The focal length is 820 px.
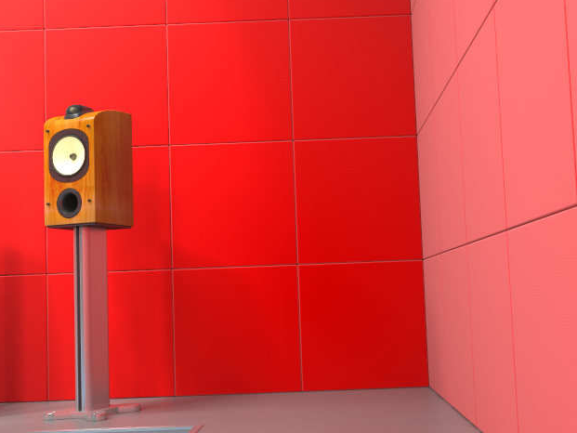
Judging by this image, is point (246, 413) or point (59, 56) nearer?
point (246, 413)

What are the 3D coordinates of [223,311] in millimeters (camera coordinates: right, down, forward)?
(-257, 377, 3269)

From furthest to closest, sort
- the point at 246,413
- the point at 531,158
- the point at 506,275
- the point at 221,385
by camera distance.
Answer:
the point at 221,385, the point at 246,413, the point at 506,275, the point at 531,158

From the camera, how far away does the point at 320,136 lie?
332 centimetres

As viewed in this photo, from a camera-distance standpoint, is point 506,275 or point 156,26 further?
point 156,26

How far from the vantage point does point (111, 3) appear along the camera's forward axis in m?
3.41

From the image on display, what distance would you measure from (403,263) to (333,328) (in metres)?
0.38

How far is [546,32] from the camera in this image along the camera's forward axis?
1406 mm

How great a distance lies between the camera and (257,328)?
326cm

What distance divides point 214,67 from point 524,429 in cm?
214

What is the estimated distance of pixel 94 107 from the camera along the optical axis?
11.1 ft

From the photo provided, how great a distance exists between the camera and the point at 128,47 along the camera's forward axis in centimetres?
339

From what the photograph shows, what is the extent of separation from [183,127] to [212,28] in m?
0.43

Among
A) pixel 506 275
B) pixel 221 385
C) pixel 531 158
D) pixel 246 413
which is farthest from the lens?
pixel 221 385

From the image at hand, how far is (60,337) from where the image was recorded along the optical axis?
3287 mm

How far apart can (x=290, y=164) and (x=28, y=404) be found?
4.51 feet

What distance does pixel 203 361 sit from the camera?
3.25 metres

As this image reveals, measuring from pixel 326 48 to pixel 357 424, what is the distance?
5.30ft

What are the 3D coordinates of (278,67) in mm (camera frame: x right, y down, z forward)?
(-41, -605, 3354)

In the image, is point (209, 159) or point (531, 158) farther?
point (209, 159)

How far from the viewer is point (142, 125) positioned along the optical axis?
336 centimetres

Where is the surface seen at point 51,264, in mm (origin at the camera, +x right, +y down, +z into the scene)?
(-943, 191, 3316)

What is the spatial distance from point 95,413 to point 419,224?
1.43 m
